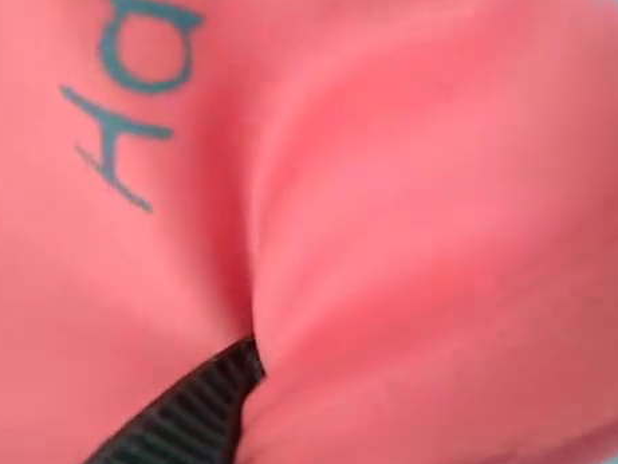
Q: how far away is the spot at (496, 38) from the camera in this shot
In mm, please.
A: Close to 106 millimeters.
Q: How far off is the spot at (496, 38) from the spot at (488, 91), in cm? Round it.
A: Straight line: 1 centimeter.
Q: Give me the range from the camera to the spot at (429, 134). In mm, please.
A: 112 millimeters from the camera.
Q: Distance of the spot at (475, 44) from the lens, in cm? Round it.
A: Approximately 11 centimeters.
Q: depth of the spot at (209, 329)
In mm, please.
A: Depth: 134 millimeters.
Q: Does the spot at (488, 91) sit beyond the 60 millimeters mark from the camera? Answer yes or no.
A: Yes.
